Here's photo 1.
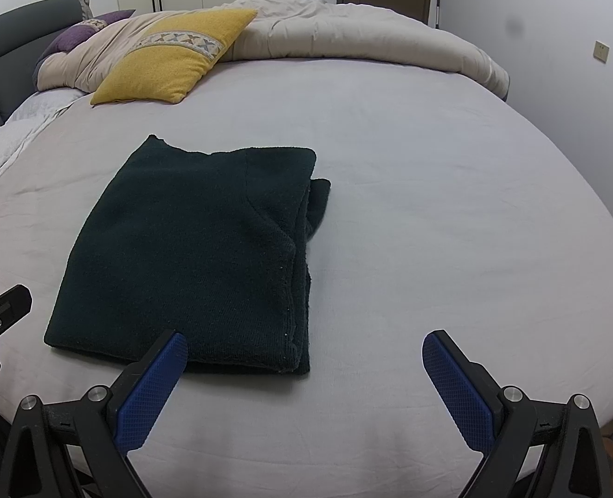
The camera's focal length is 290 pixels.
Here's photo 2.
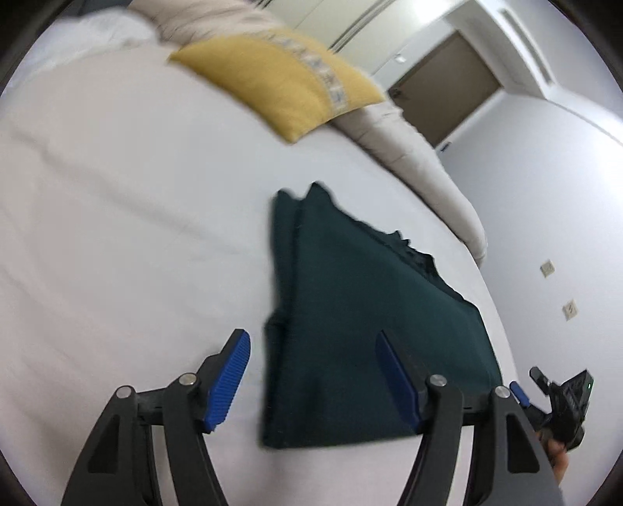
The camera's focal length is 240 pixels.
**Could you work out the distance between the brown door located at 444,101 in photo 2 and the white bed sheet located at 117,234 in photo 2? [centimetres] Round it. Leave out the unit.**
299

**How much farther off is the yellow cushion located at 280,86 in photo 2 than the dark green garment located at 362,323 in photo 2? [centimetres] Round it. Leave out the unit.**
15

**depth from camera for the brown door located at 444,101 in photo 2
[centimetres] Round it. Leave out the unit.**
186

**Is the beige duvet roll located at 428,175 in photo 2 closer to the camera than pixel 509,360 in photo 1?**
Nope

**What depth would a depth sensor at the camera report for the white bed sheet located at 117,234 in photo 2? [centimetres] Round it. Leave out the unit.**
12

